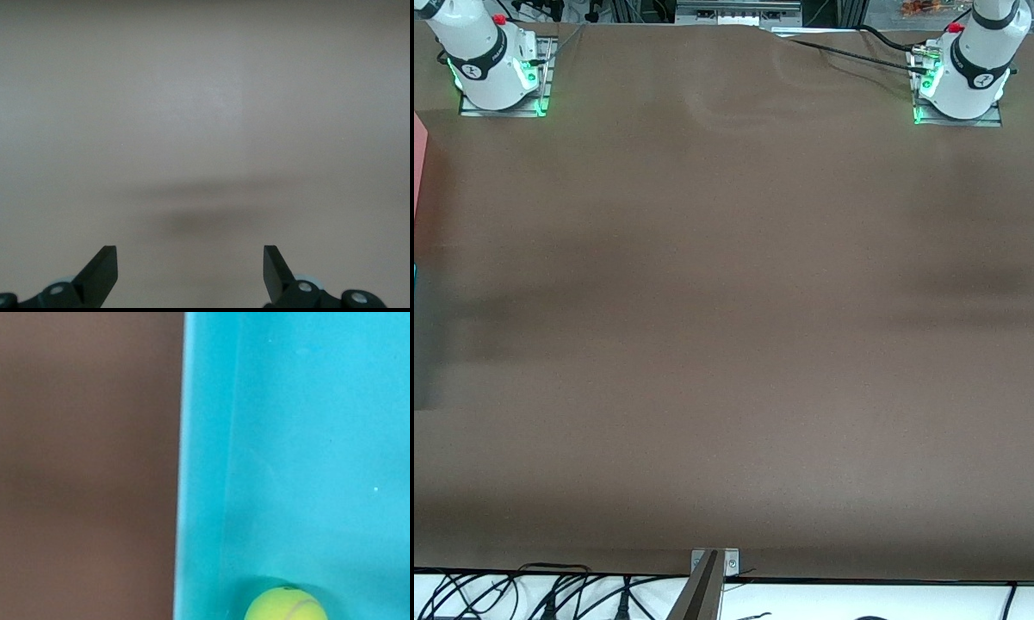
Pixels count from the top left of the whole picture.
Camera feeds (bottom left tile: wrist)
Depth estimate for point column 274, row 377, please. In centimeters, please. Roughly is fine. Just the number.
32
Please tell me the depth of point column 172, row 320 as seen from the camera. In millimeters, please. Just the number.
331
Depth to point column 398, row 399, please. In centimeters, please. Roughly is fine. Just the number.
31
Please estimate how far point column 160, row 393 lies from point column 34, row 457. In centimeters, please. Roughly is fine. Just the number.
12
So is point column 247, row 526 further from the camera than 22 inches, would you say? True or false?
False.
